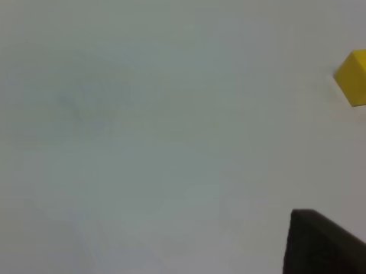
### how far ahead of the gripper tips is the yellow block @ (352,77) along its axis
[cm] Answer in a sentence.
Ignoring sideways offset, the yellow block @ (352,77) is ahead of the fingertips along the approach axis by 30.8 centimeters.

### Compute the lateral displacement of the yellow block @ (352,77) from the center of the fingertips. [cm] Answer in a sentence.
The side-to-side move that centers the gripper on the yellow block @ (352,77) is 20.8 centimeters to the right.

